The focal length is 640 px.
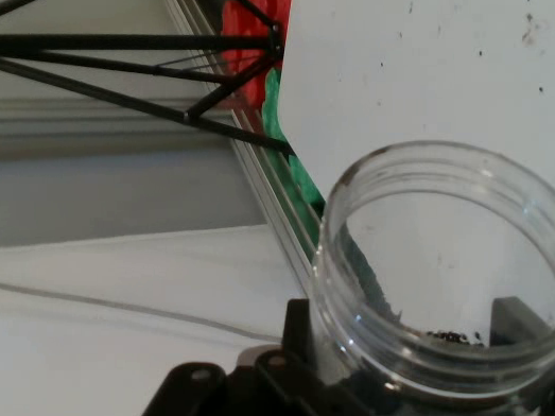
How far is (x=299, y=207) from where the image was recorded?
93.1 cm

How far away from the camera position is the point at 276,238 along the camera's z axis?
0.984 metres

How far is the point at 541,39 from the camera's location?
15.70 inches

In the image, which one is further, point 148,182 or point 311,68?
point 148,182

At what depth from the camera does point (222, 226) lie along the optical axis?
3.260 ft

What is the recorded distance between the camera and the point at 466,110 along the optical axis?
475 millimetres

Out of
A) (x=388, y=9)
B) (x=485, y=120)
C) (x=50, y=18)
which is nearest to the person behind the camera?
(x=485, y=120)

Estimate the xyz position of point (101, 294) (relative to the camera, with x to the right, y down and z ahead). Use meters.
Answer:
(-0.231, 0.114, 0.848)

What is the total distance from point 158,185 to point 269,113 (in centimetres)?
21.6

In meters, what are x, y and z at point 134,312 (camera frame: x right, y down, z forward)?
(-0.185, 0.135, 0.831)

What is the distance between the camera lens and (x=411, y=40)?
53.9 cm

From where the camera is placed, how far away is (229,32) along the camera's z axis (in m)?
1.214

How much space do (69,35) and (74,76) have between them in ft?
1.144

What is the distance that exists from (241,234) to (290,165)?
130 millimetres

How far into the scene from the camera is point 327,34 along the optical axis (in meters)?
0.694

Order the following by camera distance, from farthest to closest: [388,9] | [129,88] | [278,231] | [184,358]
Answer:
1. [129,88]
2. [278,231]
3. [184,358]
4. [388,9]

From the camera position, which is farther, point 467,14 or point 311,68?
point 311,68

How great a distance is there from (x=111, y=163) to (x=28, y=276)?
0.289 meters

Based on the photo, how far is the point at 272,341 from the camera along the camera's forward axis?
0.821m

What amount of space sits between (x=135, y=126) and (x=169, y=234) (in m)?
0.255

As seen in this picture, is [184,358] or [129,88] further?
[129,88]

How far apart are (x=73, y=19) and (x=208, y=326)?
3.344 feet

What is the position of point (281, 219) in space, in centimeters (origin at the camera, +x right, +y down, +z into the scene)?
(0.6, 1.6, 93.4)
